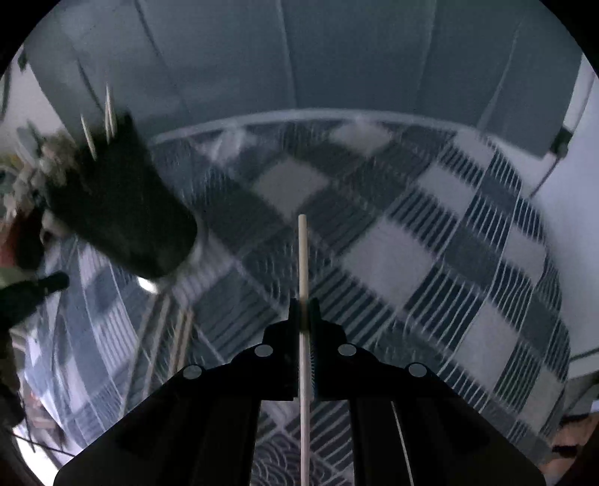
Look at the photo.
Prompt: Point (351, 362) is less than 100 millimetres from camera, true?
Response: Yes

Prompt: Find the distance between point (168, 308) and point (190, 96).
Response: Around 346 millimetres, point to point.

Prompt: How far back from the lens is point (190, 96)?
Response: Maybe 305 millimetres.

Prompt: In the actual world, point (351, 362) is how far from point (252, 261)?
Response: Straight line: 173 millimetres.

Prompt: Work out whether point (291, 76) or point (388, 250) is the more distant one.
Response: It's point (291, 76).

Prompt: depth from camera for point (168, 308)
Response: That's 214 millimetres.

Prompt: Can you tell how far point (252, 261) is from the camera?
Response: 232 millimetres, roughly.

